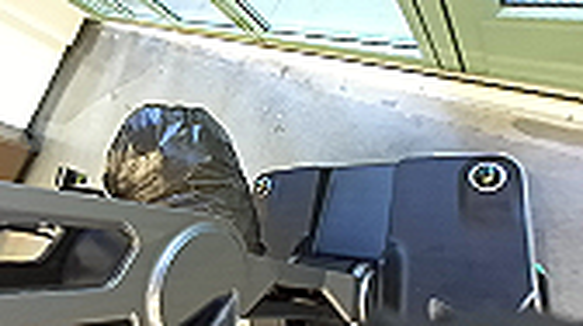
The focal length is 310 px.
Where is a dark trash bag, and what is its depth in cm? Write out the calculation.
Pixel: (171, 161)
Endpoints: (118, 137), (247, 189)
Apparent size = √((247 - 118)² + (189 - 137)²) = 139 px
Real size ≈ 20.8 cm
Depth = focal length · real size / apparent size = 310 · 20.8 / 139 = 46.4 cm
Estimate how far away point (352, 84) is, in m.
1.167
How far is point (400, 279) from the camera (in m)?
0.584
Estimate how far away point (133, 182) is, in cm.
41.8
